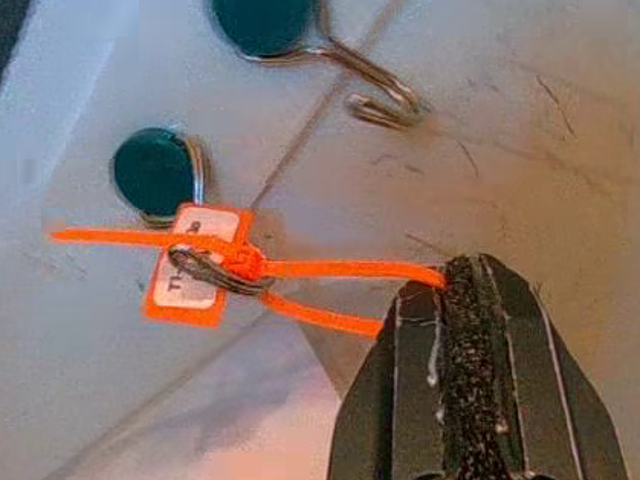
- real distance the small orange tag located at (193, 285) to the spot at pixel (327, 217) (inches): 1.1
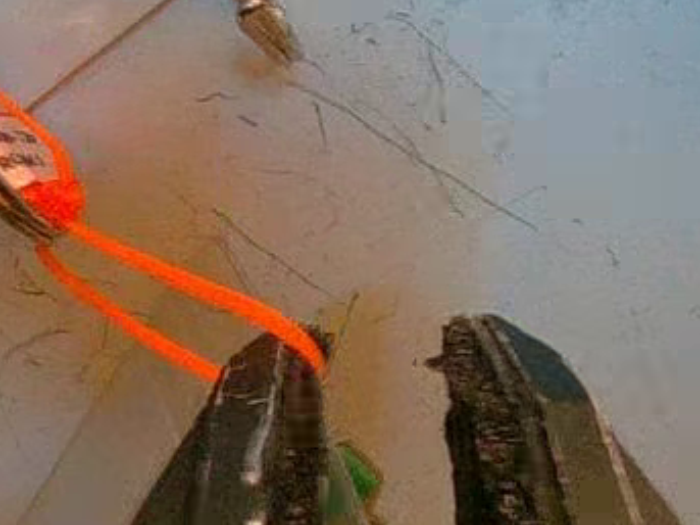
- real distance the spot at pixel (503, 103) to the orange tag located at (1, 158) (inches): 2.9
